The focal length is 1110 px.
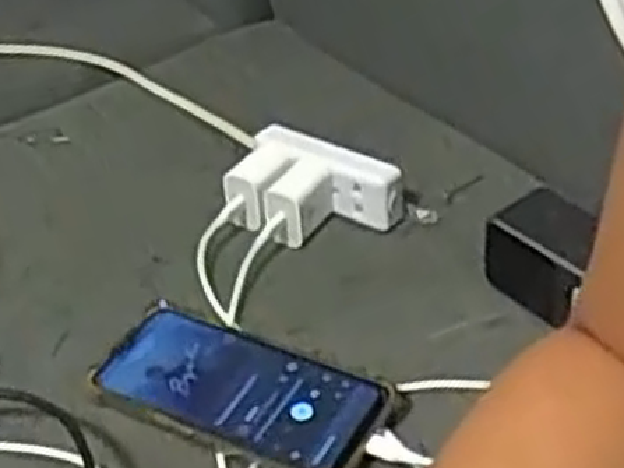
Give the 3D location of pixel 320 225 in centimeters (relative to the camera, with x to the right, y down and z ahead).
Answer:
(0.5, -0.6, 75.8)

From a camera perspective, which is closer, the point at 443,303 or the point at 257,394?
the point at 257,394

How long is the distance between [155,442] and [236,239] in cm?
19.1

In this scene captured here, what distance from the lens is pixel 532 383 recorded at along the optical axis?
349 millimetres

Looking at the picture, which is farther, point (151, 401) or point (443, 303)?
point (443, 303)

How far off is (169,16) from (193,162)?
255mm

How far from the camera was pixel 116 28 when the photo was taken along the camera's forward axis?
1.024 m

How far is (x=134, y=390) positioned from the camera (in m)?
0.627

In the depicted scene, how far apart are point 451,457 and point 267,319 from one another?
0.359 metres

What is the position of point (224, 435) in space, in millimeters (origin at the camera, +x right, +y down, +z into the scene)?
(-47, 108, 600)

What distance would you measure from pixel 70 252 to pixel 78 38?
327 millimetres

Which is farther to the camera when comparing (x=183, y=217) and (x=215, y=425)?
(x=183, y=217)

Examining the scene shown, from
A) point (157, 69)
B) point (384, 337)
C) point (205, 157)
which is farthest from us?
point (157, 69)

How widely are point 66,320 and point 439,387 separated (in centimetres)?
23.3

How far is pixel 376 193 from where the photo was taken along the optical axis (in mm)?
738

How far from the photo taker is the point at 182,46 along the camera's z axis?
1005 millimetres

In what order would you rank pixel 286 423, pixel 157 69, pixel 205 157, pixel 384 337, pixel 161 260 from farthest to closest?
pixel 157 69 → pixel 205 157 → pixel 161 260 → pixel 384 337 → pixel 286 423

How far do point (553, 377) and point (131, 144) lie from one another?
1.898 feet

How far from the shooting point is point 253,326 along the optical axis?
2.215 feet

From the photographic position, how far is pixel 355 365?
0.644 meters

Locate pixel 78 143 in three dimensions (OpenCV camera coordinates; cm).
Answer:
(-18.8, -7.3, 88.1)

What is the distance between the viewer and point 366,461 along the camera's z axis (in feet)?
1.920

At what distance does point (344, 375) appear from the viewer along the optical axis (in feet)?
2.056
